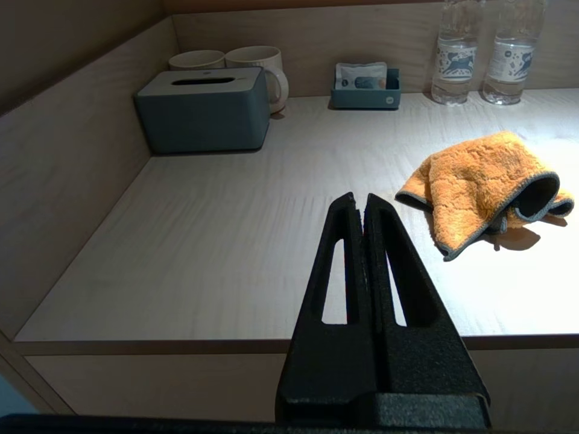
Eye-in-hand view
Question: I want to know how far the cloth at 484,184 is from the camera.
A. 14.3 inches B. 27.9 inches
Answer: A

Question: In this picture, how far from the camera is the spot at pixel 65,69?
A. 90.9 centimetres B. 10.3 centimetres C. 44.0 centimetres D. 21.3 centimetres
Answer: C

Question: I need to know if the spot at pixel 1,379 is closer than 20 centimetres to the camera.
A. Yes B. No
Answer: B

